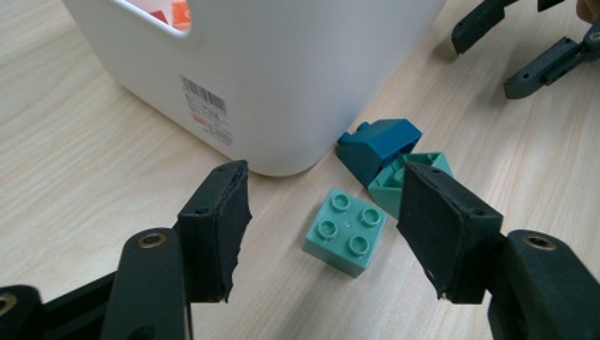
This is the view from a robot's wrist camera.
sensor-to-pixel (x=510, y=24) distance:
11.5 inches
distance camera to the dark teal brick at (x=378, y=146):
6.3 inches
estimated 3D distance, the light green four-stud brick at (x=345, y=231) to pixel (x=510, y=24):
11.3 inches
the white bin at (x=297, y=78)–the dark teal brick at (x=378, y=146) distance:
2.8 inches
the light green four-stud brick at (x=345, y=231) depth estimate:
5.8 inches
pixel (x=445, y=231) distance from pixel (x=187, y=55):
4.2 inches
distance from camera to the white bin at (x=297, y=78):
4.2 inches
